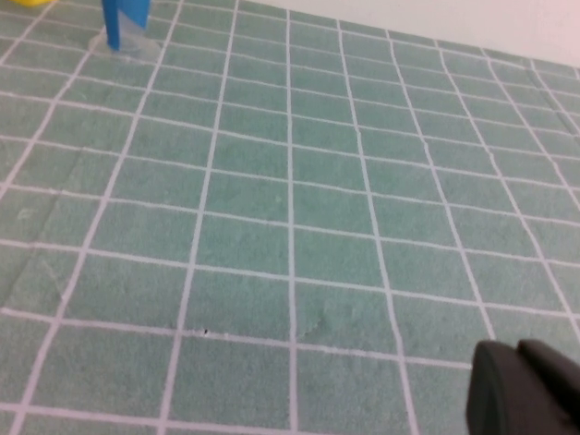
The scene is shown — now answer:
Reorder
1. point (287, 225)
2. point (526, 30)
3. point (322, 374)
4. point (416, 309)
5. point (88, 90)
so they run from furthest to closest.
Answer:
point (526, 30) > point (88, 90) > point (287, 225) > point (416, 309) > point (322, 374)

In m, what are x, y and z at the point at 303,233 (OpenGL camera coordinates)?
(0.007, -0.009, -0.302)

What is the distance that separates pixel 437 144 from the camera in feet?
1.35

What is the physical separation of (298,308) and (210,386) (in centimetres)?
5.9

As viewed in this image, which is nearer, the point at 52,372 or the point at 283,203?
the point at 52,372

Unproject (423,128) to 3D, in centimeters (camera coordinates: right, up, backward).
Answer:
(10.0, 6.7, -42.4)

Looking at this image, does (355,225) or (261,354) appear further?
(355,225)

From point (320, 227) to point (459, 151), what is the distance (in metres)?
0.15

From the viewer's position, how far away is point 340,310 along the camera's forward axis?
264 mm

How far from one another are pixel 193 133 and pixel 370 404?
0.670 feet

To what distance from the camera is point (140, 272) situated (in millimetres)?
256

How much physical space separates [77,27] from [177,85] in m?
0.10

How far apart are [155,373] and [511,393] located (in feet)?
0.52

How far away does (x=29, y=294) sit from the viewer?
23.5 centimetres

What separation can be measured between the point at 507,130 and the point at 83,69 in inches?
12.69

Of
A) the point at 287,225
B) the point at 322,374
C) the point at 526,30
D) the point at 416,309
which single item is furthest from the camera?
the point at 526,30

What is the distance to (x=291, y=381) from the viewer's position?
228 mm

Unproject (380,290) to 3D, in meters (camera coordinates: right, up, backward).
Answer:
(0.046, -0.037, -0.280)

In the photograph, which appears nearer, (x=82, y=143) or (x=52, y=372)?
(x=52, y=372)

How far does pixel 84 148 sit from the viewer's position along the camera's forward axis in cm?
31.9

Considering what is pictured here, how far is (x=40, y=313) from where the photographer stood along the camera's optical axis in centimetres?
22.8

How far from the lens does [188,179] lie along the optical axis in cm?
31.7

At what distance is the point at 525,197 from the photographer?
0.38m
